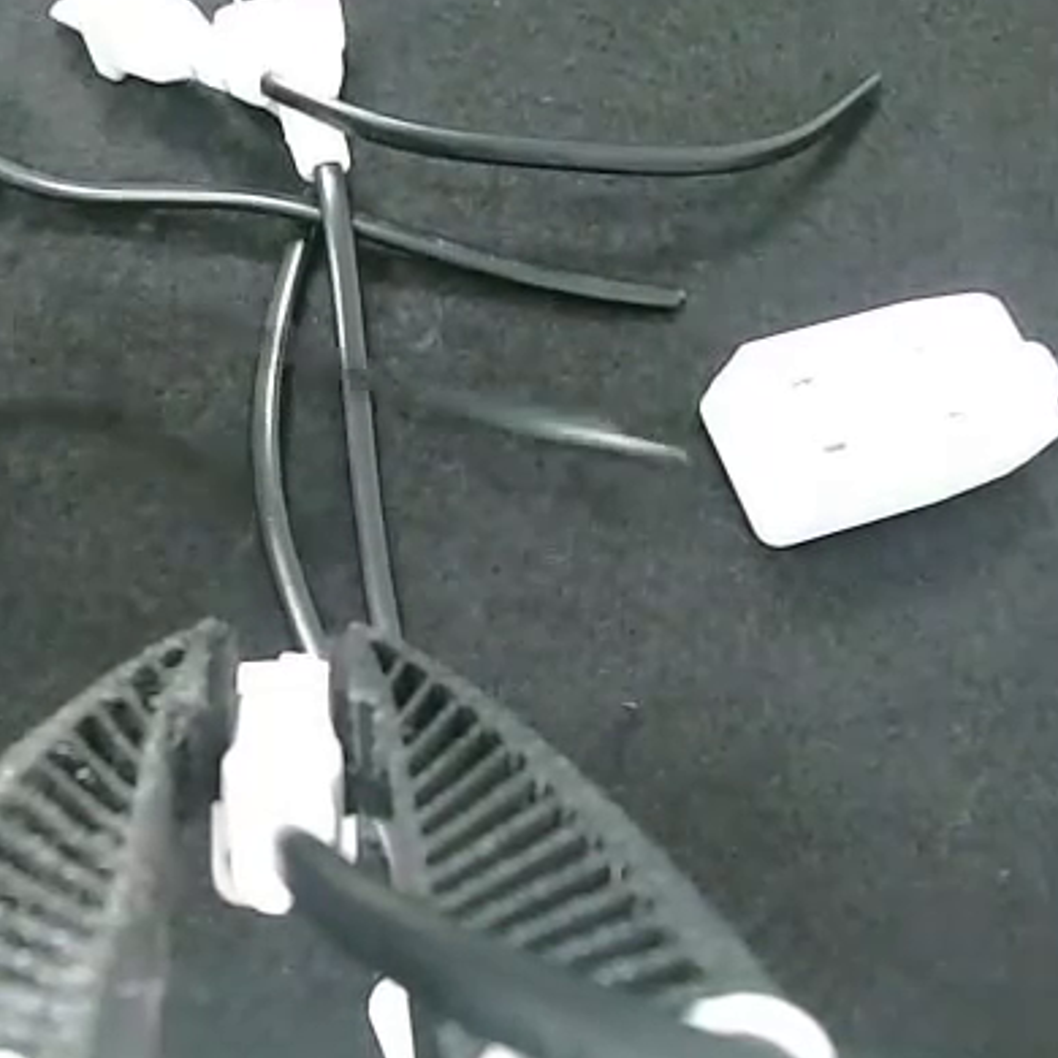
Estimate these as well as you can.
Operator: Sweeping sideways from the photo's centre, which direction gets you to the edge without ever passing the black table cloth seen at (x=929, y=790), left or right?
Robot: left
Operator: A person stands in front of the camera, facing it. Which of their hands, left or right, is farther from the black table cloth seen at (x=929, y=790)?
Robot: right
